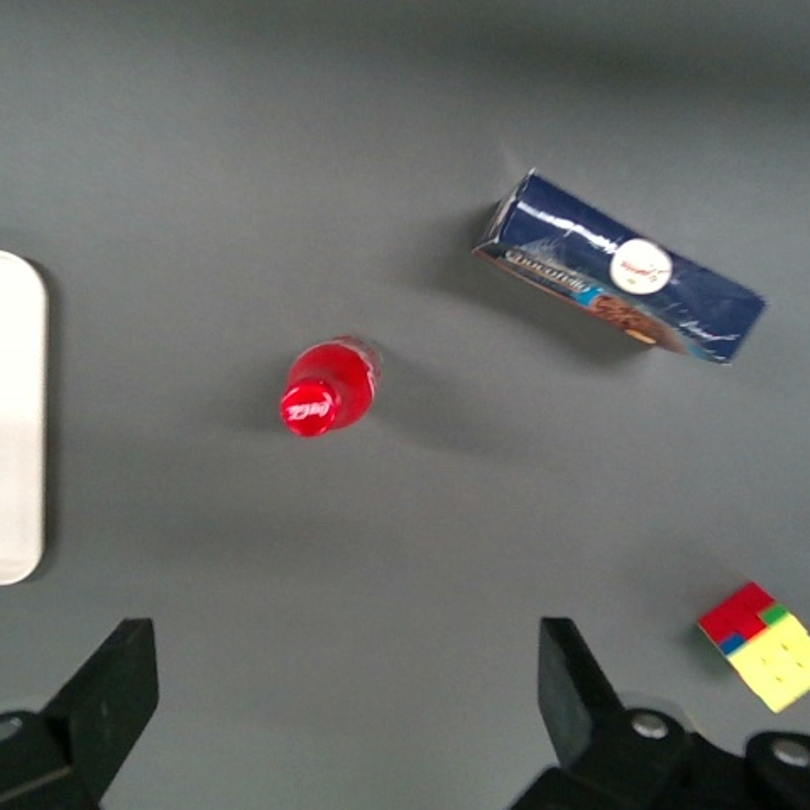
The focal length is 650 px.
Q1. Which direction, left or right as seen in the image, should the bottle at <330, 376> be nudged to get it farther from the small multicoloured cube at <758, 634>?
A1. left

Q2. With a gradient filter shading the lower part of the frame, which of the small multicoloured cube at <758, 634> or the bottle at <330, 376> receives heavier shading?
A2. the small multicoloured cube

